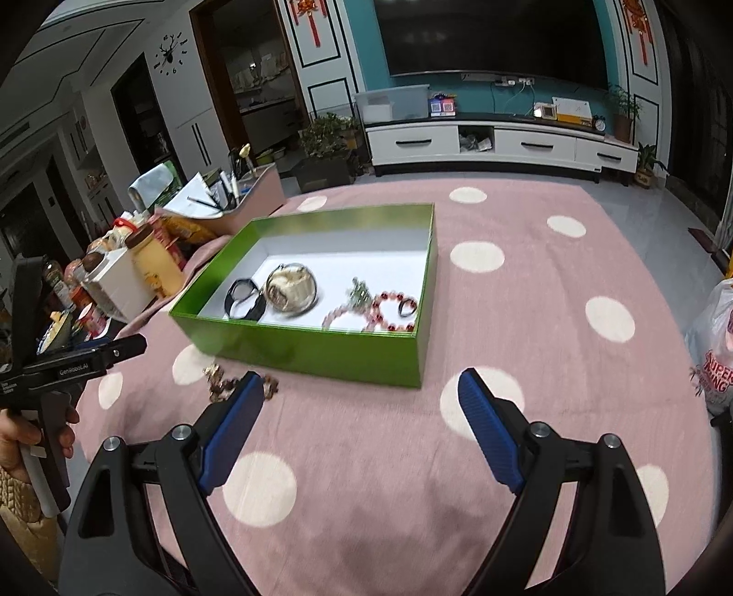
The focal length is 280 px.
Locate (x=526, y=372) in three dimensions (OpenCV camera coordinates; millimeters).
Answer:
(146, 66, 215)

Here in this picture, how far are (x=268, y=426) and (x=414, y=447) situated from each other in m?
0.131

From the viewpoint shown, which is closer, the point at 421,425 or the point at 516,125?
the point at 421,425

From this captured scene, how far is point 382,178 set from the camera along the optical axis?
1825mm

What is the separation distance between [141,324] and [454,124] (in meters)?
1.838

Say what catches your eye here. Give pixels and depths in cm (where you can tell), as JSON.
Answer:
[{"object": "black watch", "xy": [245, 298], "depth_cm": 37.2}, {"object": "green box", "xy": [311, 350], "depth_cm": 22.7}, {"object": "ring", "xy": [407, 306]}, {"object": "plastic bag", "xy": [714, 348]}]

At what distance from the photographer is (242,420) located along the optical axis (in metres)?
0.087

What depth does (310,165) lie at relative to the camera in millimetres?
1722

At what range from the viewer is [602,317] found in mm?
227

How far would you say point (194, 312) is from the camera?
0.305 metres

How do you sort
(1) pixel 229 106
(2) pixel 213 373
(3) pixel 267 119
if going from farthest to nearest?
(3) pixel 267 119 > (1) pixel 229 106 > (2) pixel 213 373

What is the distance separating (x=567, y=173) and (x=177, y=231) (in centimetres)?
216.0

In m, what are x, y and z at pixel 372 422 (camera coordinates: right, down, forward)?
(0.008, 0.103, 0.217)

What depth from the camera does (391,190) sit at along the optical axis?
545 millimetres

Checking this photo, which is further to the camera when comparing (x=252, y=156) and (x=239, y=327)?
(x=252, y=156)

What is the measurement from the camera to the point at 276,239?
41.8 centimetres

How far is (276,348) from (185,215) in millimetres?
402

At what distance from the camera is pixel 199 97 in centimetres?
184.5
